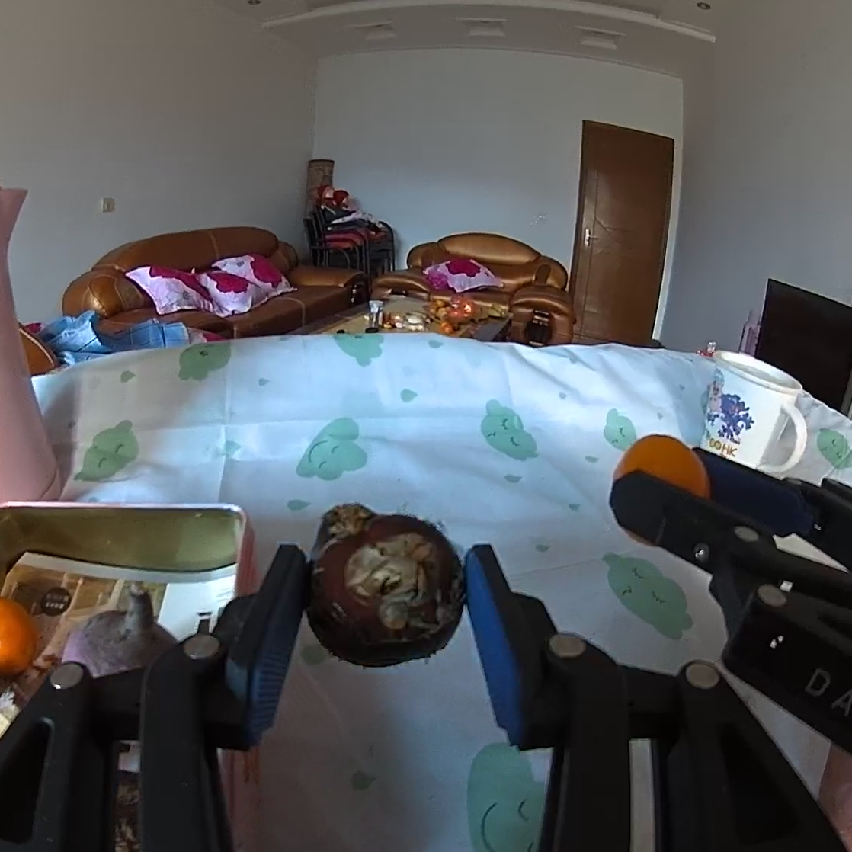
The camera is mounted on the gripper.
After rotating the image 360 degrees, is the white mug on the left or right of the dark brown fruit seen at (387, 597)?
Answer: right
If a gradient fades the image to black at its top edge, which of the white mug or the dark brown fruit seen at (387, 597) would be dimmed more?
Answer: the white mug
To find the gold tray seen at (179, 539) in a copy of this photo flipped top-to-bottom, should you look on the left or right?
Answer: left
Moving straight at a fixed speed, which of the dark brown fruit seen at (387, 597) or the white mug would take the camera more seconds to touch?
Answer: the white mug
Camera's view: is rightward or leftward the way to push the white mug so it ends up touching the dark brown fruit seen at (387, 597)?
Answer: leftward
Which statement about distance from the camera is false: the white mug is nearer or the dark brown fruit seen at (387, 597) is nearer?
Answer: the white mug is nearer
